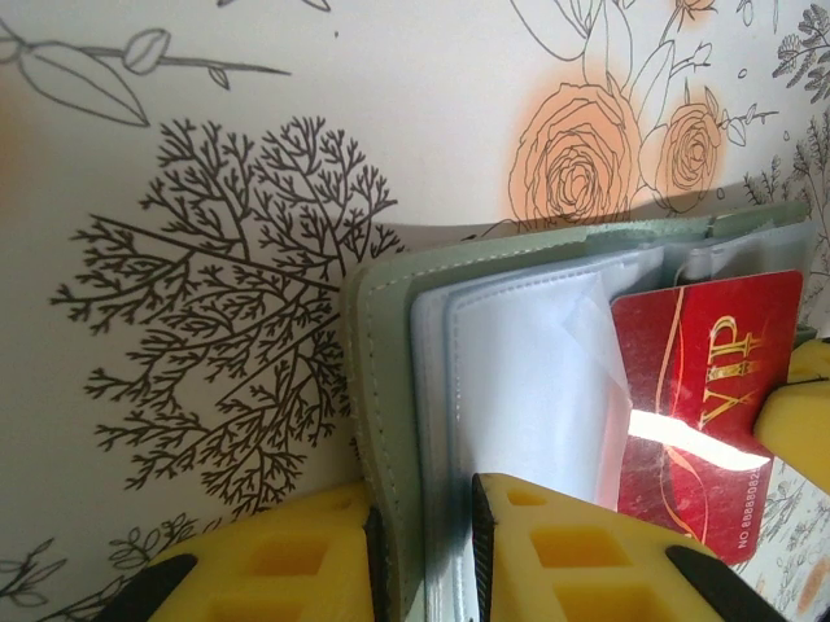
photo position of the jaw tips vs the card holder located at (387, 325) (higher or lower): lower
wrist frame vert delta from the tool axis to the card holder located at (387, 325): up 0.035 m
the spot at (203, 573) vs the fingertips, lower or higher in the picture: lower
